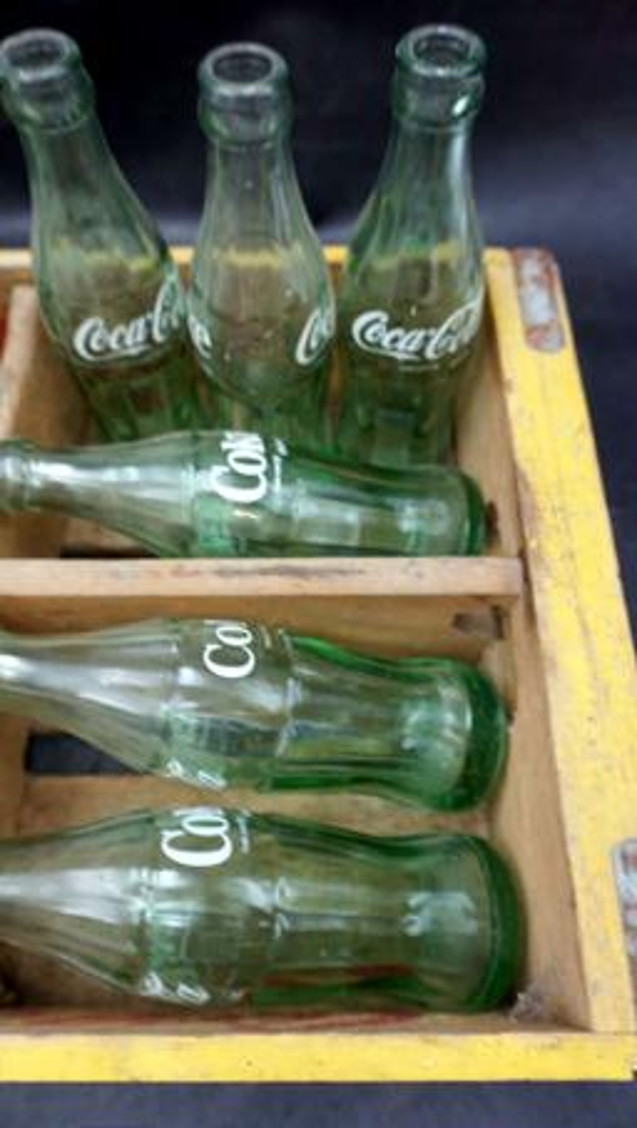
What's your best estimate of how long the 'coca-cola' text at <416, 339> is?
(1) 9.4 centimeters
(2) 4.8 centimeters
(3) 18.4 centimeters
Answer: (2) 4.8 centimeters
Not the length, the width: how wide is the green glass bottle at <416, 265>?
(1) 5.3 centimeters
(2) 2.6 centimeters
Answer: (1) 5.3 centimeters
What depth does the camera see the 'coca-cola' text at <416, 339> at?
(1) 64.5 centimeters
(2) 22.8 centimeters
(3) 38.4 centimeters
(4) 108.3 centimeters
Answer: (1) 64.5 centimeters
